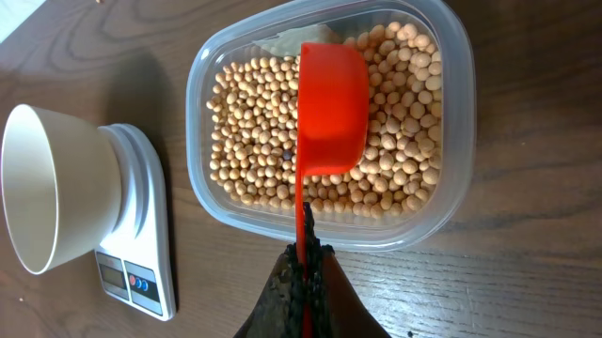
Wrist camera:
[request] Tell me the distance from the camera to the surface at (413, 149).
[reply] around 139 millimetres
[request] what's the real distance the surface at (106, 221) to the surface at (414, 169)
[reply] around 299 millimetres
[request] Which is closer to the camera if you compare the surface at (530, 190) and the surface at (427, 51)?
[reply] the surface at (427, 51)
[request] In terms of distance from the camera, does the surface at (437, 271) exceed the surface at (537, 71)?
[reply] yes
